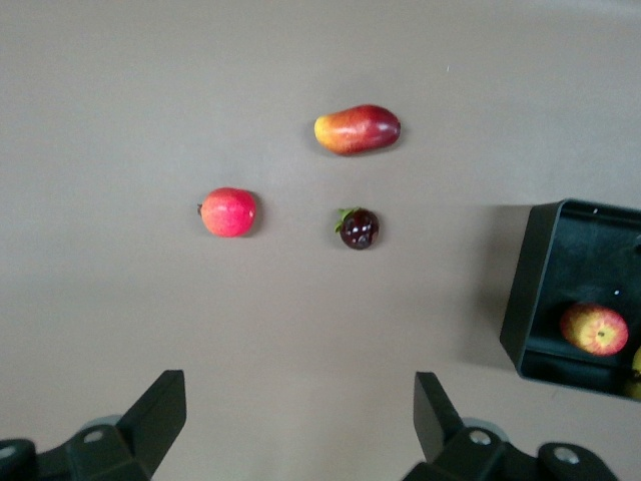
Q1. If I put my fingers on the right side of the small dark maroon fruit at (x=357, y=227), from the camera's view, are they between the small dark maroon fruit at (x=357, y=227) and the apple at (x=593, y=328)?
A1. Yes

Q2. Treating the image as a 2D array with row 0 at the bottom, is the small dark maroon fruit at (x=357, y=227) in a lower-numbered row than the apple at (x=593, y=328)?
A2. No

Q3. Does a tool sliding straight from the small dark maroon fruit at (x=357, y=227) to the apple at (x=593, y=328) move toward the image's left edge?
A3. No

